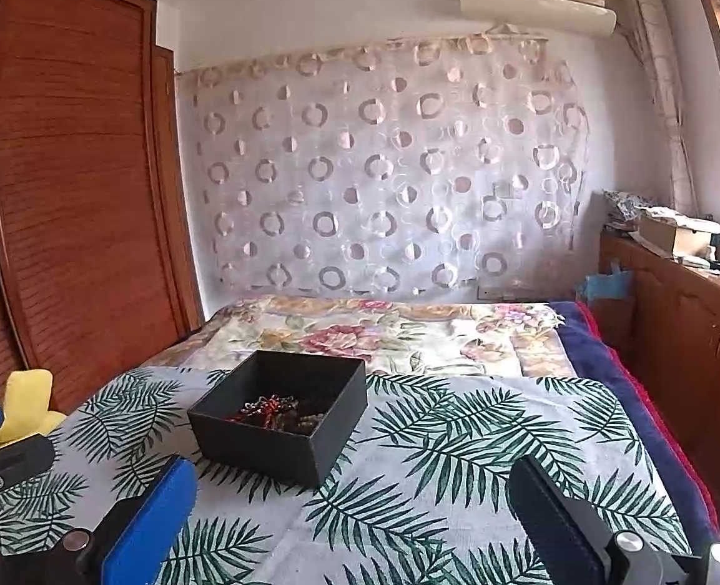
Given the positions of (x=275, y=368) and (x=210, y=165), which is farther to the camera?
(x=210, y=165)

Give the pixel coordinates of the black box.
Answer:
[286,424]

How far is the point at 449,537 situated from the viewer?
225 mm

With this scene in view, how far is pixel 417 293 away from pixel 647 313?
1.301 meters

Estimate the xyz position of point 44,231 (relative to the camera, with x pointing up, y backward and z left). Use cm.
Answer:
(20.9, -78.7, 85.6)

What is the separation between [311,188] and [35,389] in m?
1.847

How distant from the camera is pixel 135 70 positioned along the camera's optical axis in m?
1.080

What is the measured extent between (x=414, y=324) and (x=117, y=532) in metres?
1.337

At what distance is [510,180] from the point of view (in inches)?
77.12

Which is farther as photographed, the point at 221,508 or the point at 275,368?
the point at 275,368

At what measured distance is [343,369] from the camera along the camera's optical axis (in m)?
0.382

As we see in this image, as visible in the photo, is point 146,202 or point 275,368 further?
point 146,202

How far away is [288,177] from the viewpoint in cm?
217.1

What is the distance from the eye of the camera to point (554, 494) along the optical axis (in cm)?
7.4

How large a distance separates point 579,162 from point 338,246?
1.501 meters

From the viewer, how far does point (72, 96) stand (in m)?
0.820

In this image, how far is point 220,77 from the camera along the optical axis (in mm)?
2035

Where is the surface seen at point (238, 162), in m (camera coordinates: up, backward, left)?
(0.814, -2.183, 0.729)
